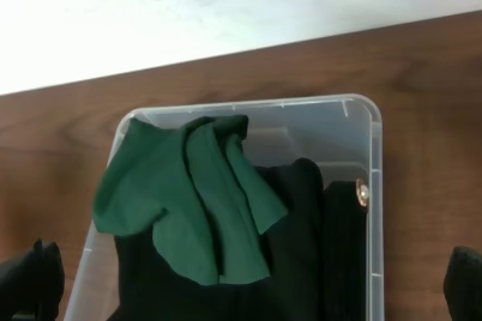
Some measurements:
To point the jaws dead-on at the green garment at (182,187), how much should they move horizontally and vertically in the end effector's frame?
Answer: left by 61 mm / down by 107 mm
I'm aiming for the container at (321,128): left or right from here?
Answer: right
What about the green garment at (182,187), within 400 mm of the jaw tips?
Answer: yes
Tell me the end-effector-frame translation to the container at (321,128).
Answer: right by 67 mm / down by 88 mm / forward by 290 mm
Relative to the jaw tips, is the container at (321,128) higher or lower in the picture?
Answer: higher
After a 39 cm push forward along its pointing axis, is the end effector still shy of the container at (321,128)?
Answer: no
